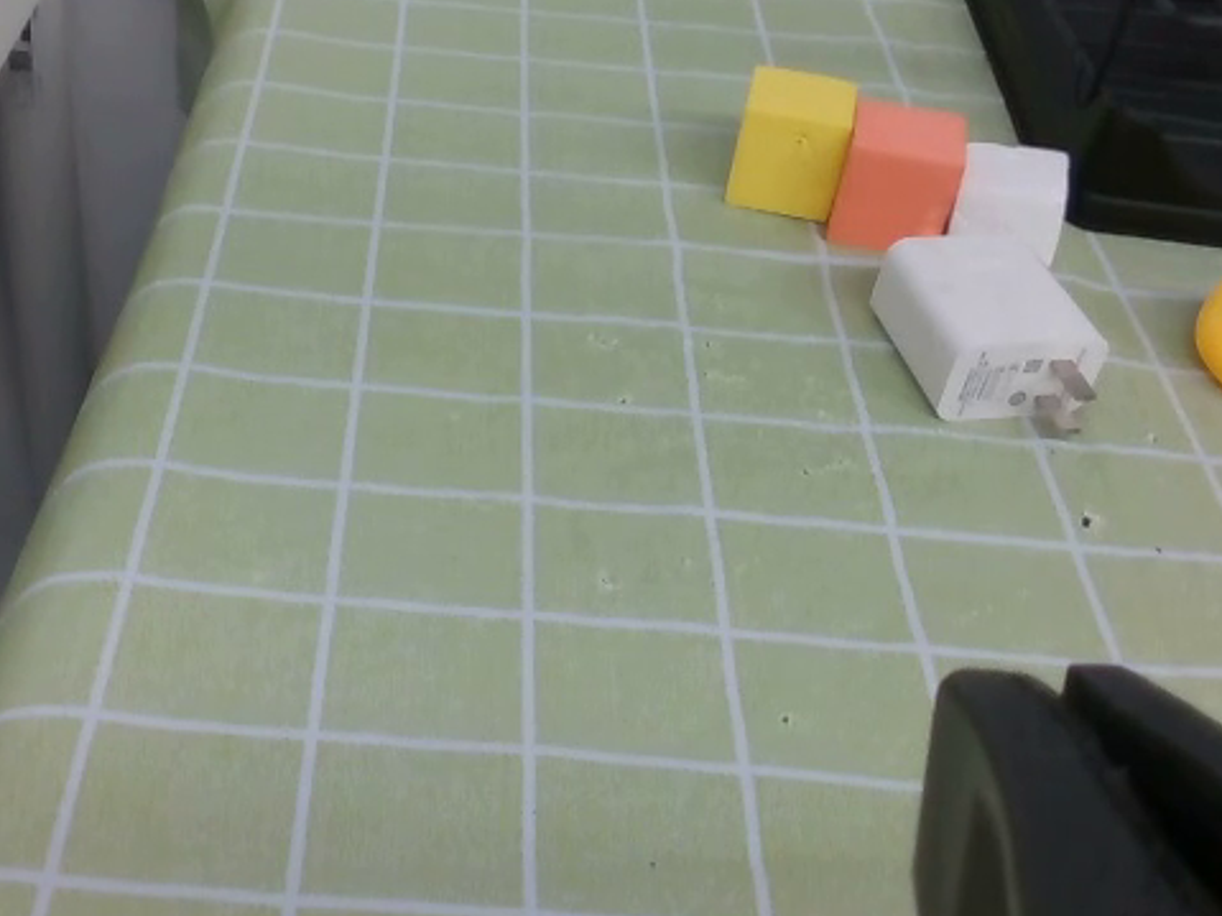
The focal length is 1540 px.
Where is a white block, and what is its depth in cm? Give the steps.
Pixel: (1011, 195)
Opposite edges: (964, 185), (1065, 211)
Size in the image = √((1065 - 964)² + (211 - 185)²) = 104 px
Actual size ≈ 3.2 cm
Distance from the camera = focal length × actual size / size in the image = 1540 × 3.2 / 104 = 47.4 cm
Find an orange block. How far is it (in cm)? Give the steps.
Pixel: (904, 167)
Opposite edges: (845, 165), (957, 193)
Size in the image = √((957 - 845)² + (193 - 165)²) = 115 px
Actual size ≈ 3.6 cm
Distance from the camera = focal length × actual size / size in the image = 1540 × 3.6 / 115 = 48.2 cm
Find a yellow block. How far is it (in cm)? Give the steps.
Pixel: (802, 116)
Opposite edges: (776, 212), (809, 75)
Size in the image = √((809 - 776)² + (212 - 75)²) = 141 px
Actual size ≈ 4.7 cm
Distance from the camera = focal length × actual size / size in the image = 1540 × 4.7 / 141 = 51.3 cm
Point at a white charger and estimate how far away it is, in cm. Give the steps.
Pixel: (996, 340)
Opposite edges: (882, 320), (1105, 340)
Size in the image = √((1105 - 882)² + (340 - 320)²) = 224 px
Actual size ≈ 6.2 cm
Distance from the camera = focal length × actual size / size in the image = 1540 × 6.2 / 224 = 42.6 cm
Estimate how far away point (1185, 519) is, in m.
0.421
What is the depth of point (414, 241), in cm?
49.5
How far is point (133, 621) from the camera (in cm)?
36.1
